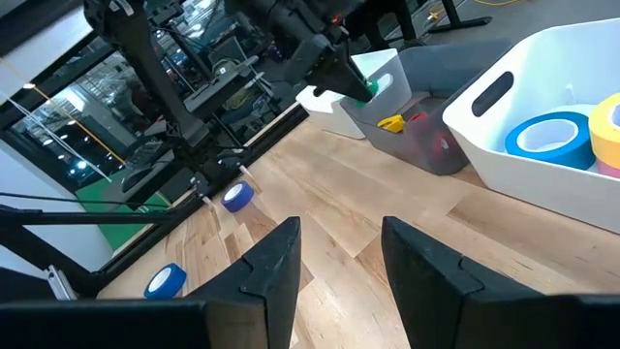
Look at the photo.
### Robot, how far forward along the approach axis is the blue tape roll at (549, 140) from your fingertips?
16.0 cm

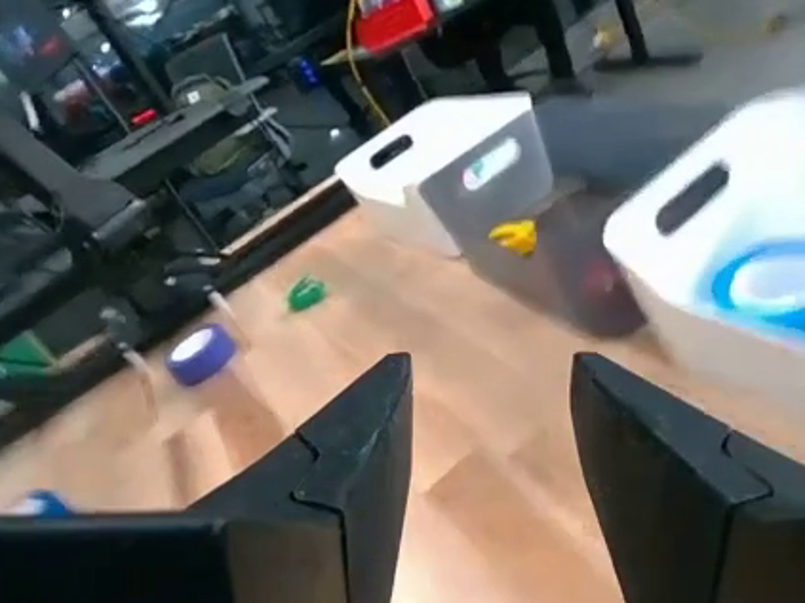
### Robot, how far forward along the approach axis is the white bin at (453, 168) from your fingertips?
38.4 cm

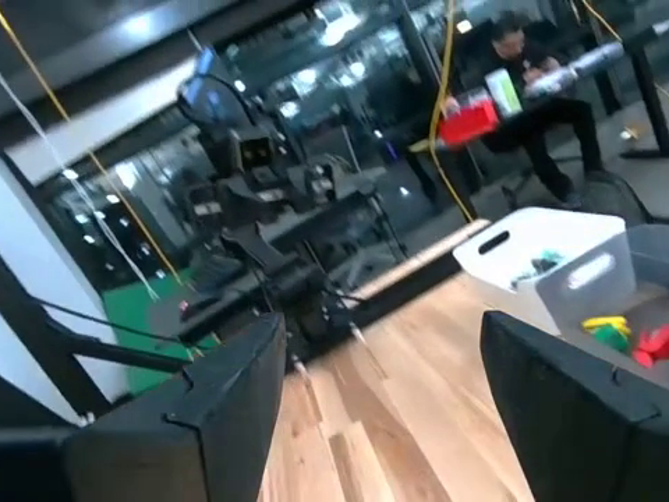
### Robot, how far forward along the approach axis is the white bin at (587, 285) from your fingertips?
33.6 cm

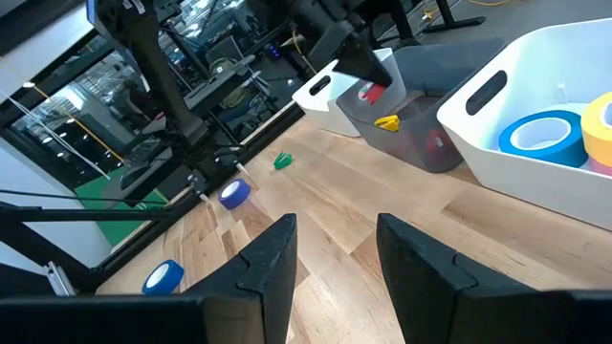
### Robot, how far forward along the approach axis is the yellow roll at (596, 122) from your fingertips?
10.6 cm

